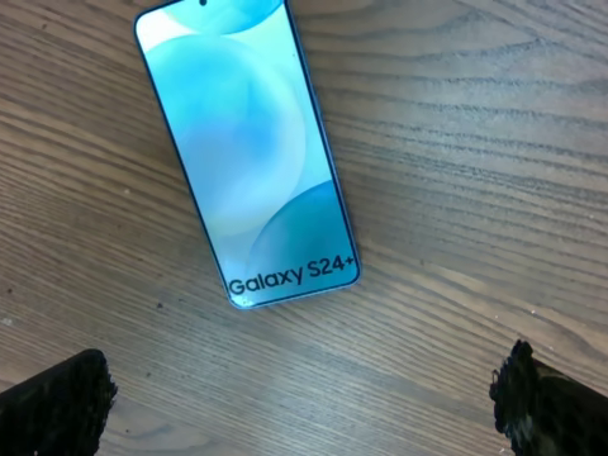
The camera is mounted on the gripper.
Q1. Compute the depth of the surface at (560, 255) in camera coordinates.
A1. 8.4 in

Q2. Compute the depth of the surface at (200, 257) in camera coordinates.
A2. 9.2 in

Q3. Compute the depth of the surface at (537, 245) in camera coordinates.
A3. 8.4 in

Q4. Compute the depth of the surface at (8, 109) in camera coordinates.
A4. 8.7 in

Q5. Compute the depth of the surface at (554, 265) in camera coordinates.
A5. 8.5 in

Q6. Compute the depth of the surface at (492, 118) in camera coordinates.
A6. 7.8 in

